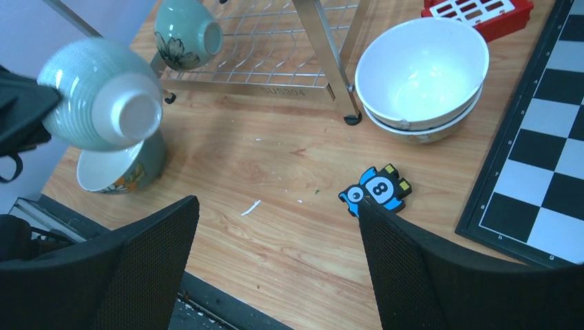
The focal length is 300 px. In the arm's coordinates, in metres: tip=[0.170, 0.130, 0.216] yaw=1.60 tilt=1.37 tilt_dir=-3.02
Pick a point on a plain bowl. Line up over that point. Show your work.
Plain bowl: pixel (422, 67)
Going straight down, the gripper lands at: (364, 263)
Error right in the image: about 0.098 m
Error up in the image: about 0.188 m
Image right, in the arm's axes = (cos(yaw), sin(yaw)) = (cos(1.60), sin(1.60)) = (-0.029, 1.000)
Image up, in the arm's axes = (-sin(yaw), cos(yaw)) = (-1.000, -0.029)
Move = error right * image right + error up * image up = 0.098 * (-0.029, 1.000) + 0.188 * (-1.000, -0.029) = (-0.191, 0.093) m
Target = tip + move = (0.170, 0.130) + (-0.191, 0.093) = (-0.021, 0.223) m
Length of the move = sqrt((-0.191)^2 + 0.093^2) = 0.212 m
Lined up to begin with (within 0.02 m)? 0.212 >= 0.02, so no
